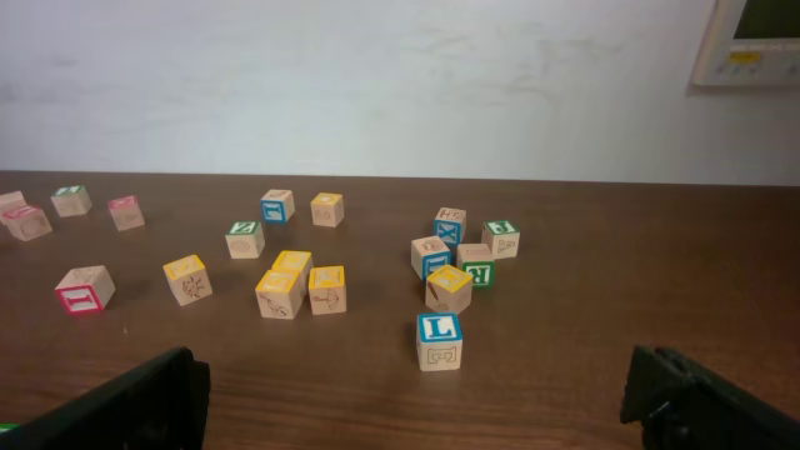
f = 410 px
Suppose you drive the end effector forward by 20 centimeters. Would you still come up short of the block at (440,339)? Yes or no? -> no
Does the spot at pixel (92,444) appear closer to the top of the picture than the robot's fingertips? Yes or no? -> no
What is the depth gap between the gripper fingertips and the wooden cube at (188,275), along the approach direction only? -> approximately 24.6 centimeters
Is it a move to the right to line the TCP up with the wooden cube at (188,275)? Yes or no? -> no
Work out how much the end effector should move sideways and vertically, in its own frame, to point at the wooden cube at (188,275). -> left: 19.4 centimeters, then down: 12.7 centimeters
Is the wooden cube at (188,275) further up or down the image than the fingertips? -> up
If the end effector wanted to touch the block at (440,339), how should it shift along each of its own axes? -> right: 3.1 centimeters, then down: 12.8 centimeters, then forward: 16.2 centimeters
